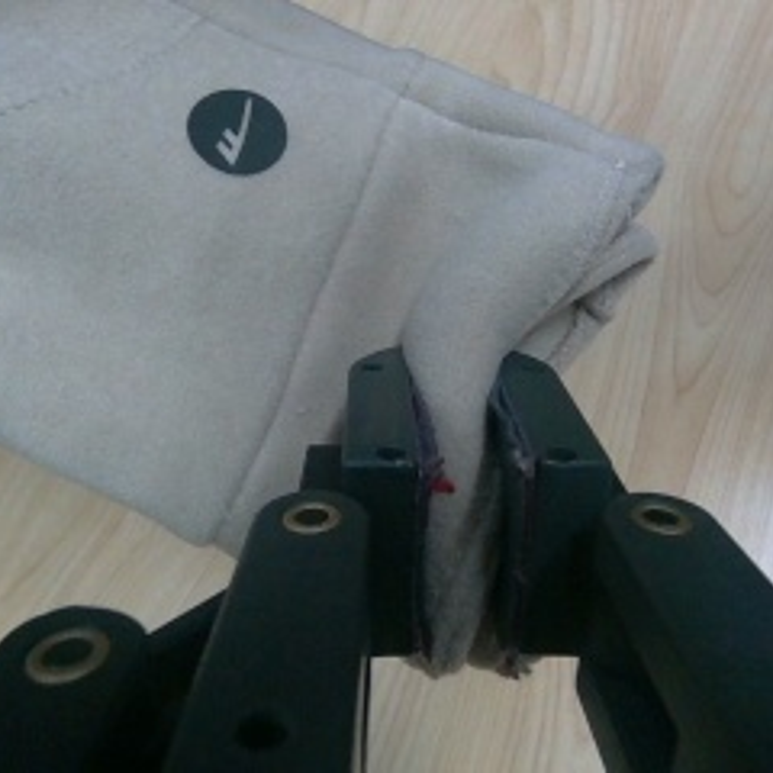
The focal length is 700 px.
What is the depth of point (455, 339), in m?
0.105
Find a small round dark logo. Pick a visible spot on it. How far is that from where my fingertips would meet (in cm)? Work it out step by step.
Where the fingertips would meet: pixel (439, 433), depth ≈ 11.4 cm
Small round dark logo: pixel (236, 124), depth ≈ 14.4 cm
Ahead = object depth - fingertip depth = 14.4 - 11.4 = 3.0 cm
Right of the fingertips ≈ -3.9 cm
Down from the fingertips ≈ -6.2 cm
Straight-line distance = √(ahead² + right² + down²) = √(3.0² + (-3.9)² + (-6.2)²) = 7.9 cm
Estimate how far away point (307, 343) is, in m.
0.123
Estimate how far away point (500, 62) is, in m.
0.357
